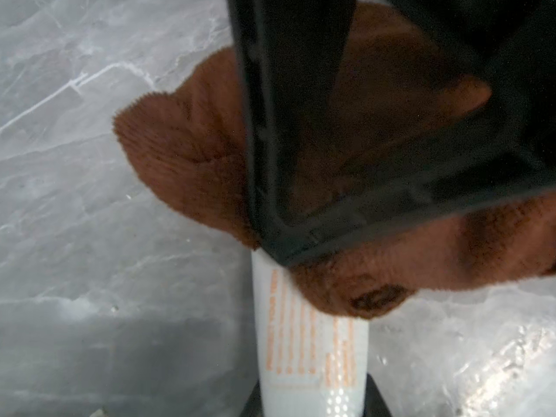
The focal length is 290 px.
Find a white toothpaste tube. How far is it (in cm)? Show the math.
Pixel: (310, 344)
Edges: (259, 369), (366, 363)
Size in the image = sqrt((366 - 259)^2 + (369 - 363)^2) = 107 px
Actual size: about 3.0 cm
Depth = focal length * actual size / size in the image = 290 * 3.0 / 107 = 8.1 cm
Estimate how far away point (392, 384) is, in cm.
9.5
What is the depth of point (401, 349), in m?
0.097
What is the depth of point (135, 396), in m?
0.100
